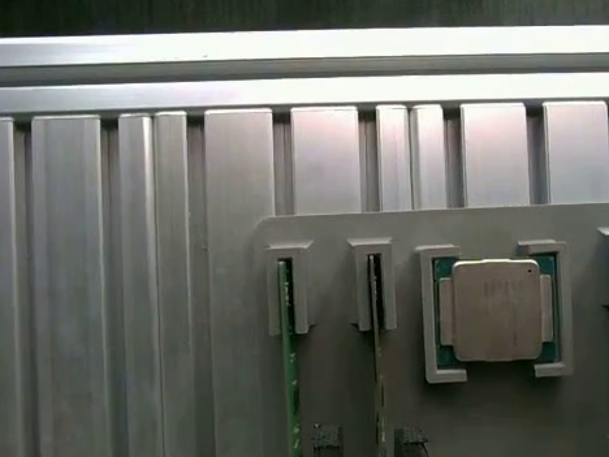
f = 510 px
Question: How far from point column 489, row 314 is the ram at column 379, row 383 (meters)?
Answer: About 0.055 m, straight-line.

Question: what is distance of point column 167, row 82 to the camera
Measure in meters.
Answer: Close to 0.248 m.

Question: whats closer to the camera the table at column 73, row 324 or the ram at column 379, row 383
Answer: The ram is the nearer one.

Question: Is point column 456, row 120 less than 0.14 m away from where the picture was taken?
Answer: No.

